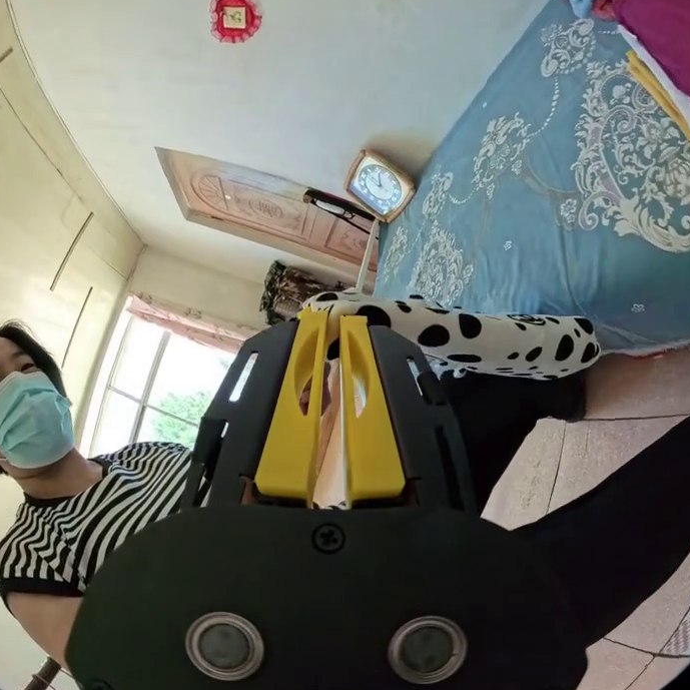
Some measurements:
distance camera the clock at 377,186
Estimated at 155.5 cm.

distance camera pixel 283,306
Estimated at 305.4 cm.

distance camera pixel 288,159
Estimated at 158.6 cm.

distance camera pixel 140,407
Estimated at 347.1 cm.

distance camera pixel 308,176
Estimated at 172.2 cm.

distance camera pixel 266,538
Estimated at 4.6 cm.

